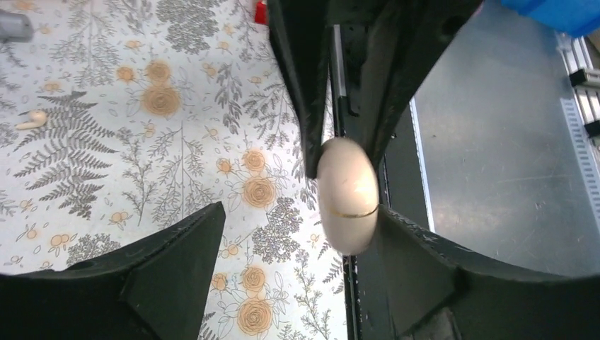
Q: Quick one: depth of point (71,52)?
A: 15 in
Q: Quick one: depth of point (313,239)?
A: 15 in
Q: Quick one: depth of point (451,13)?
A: 4 in
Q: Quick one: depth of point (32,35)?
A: 15 in
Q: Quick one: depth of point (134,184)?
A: 14 in
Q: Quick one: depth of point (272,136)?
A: 16 in
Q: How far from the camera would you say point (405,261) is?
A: 4 in
